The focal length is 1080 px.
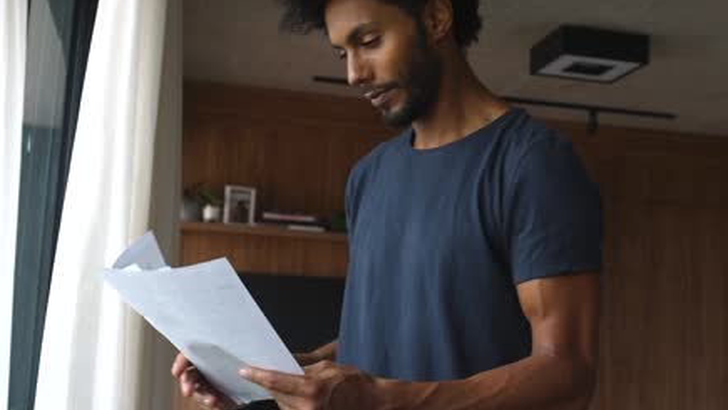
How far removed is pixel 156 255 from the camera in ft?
3.79

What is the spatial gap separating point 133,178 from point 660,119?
4288mm

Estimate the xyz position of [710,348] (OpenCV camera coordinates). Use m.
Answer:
(1.98, 0.82, 6.12)

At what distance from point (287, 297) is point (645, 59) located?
223cm

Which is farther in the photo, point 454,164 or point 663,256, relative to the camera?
point 663,256

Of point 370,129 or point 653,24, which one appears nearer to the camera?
point 653,24

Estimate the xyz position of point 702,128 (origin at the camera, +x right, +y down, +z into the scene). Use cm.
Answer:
(192, -44, 605)

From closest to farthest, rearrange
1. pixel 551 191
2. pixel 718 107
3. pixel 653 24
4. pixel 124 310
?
pixel 551 191, pixel 124 310, pixel 653 24, pixel 718 107

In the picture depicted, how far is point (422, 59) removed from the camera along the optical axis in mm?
1368

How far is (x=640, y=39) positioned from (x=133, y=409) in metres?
2.89

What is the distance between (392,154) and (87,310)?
2.82 feet

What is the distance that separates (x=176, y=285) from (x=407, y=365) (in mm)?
344

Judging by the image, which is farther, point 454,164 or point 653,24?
point 653,24

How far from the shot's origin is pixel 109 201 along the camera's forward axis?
6.84 feet

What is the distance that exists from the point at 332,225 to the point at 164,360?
3056 millimetres

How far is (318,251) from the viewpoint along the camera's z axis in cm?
572

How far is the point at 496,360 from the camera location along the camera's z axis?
123 centimetres

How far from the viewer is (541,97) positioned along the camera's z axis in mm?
5508

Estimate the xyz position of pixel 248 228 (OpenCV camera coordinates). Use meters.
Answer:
(-0.57, 0.12, 5.40)

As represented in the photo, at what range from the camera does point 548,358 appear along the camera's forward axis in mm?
1127

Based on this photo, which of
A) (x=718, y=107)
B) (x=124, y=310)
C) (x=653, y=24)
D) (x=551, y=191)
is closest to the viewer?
(x=551, y=191)

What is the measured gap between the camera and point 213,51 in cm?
508

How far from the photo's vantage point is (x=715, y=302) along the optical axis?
6.16 m
